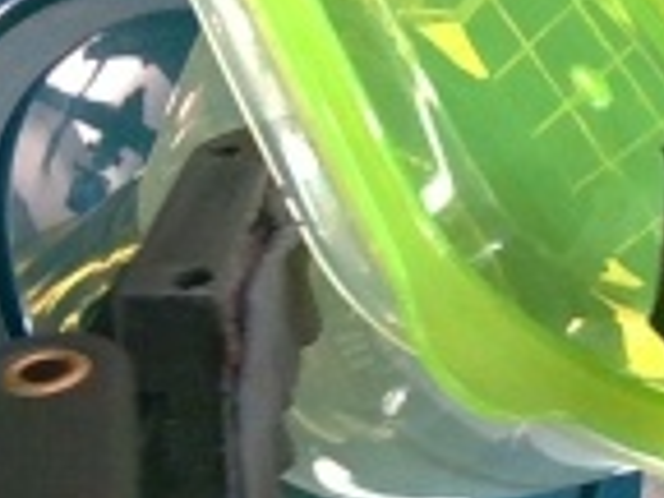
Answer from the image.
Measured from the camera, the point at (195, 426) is 7.8 centimetres away.
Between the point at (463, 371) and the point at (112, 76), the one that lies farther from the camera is the point at (112, 76).
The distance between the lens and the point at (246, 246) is 8.4 centimetres.
